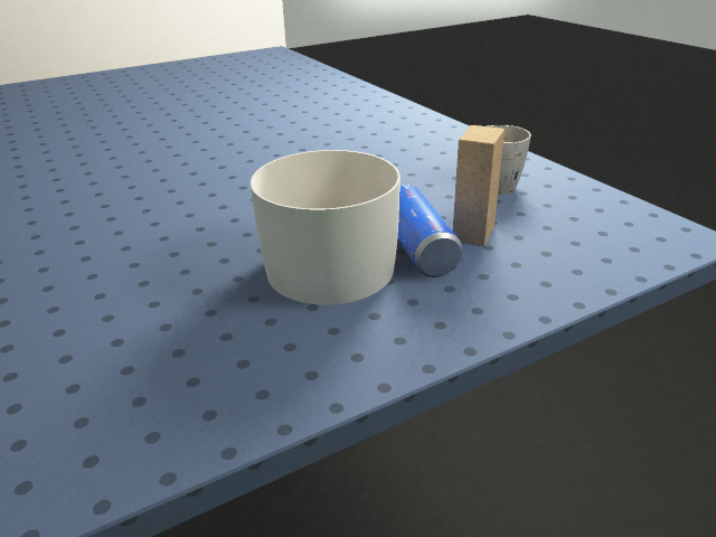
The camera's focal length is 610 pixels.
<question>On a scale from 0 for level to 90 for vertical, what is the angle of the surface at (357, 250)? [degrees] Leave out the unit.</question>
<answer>88</answer>
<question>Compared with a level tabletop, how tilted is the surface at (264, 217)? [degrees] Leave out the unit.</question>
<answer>89</answer>
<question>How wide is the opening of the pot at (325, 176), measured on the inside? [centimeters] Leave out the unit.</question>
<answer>14.6</answer>
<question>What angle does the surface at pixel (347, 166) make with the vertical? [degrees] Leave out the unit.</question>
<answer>0</answer>
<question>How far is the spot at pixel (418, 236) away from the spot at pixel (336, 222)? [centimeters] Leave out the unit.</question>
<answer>11.2</answer>
